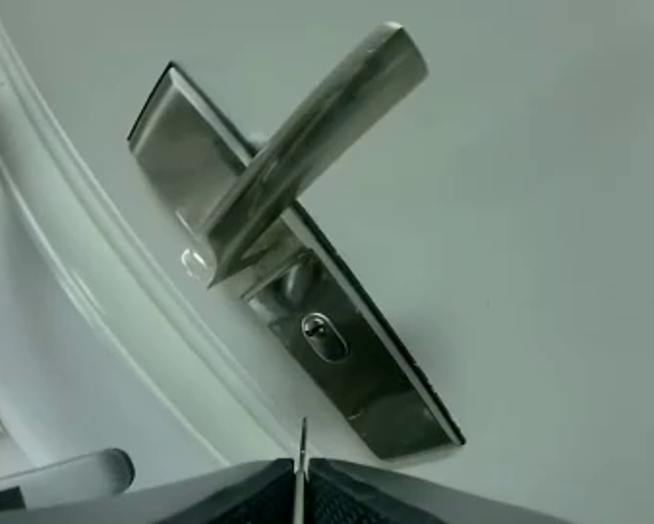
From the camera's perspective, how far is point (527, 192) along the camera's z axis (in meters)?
0.129

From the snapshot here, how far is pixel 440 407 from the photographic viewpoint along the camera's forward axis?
171mm

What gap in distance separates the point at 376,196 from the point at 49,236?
31.9 centimetres

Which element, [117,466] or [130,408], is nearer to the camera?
[117,466]

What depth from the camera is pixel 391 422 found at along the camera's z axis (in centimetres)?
18.1

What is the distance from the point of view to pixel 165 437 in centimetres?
30.0

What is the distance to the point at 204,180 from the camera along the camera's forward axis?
172 mm

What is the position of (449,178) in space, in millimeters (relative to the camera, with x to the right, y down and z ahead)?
(59, -41, 140)

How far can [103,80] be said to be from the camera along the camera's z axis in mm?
187

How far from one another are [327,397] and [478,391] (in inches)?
3.98

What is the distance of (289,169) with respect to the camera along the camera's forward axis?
0.325 feet

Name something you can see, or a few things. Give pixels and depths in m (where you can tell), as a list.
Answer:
- key (297,505)
- lock (322,335): 0.177 m

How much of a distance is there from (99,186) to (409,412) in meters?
0.308

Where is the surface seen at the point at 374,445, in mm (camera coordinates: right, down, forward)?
(38, 137, 194)

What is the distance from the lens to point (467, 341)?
15.5cm

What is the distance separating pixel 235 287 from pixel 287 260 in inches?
1.75

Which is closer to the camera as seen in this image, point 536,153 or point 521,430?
point 536,153

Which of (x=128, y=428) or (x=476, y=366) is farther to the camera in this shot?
(x=128, y=428)
